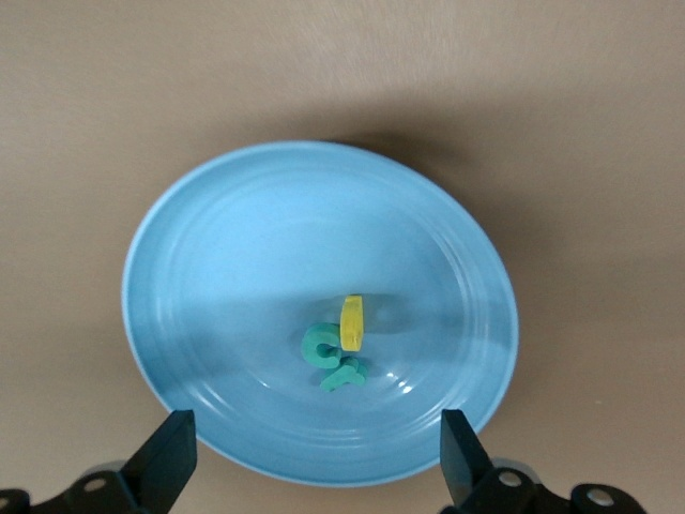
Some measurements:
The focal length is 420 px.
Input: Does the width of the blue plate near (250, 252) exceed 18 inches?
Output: No.
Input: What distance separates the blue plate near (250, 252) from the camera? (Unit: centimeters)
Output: Roughly 21.0 centimeters.
